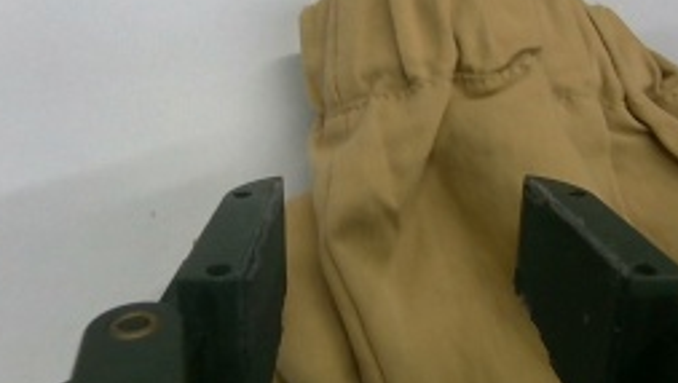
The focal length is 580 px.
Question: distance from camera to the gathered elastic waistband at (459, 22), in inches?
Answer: Close to 5.0 inches.

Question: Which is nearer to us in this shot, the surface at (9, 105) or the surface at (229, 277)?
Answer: The nearer one is the surface at (229, 277).

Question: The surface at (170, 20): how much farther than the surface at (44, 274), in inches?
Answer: It's 1.6 inches deeper.

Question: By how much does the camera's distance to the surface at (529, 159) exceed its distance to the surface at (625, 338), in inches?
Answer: By about 1.8 inches.

